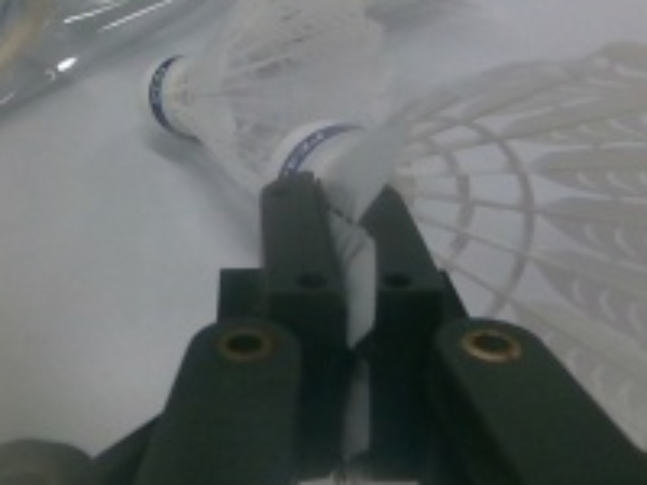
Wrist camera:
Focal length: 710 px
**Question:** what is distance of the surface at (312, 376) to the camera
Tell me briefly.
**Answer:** 3.1in.

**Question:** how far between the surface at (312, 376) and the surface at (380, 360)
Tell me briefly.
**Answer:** ~0.3in

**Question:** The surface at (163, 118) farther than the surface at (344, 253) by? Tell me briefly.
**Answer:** Approximately 4.9in.

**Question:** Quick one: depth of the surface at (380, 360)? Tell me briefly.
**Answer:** 3.1in.

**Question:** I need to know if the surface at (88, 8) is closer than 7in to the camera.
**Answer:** no

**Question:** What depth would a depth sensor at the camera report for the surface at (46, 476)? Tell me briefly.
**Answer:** About 2.2in.

